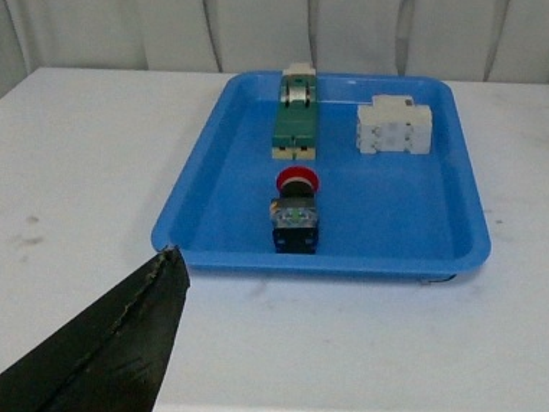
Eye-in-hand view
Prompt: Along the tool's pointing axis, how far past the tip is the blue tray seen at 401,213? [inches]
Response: 13.6 inches.

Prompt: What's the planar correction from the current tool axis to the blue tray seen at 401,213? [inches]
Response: Right: 1.3 inches; down: 10.2 inches.

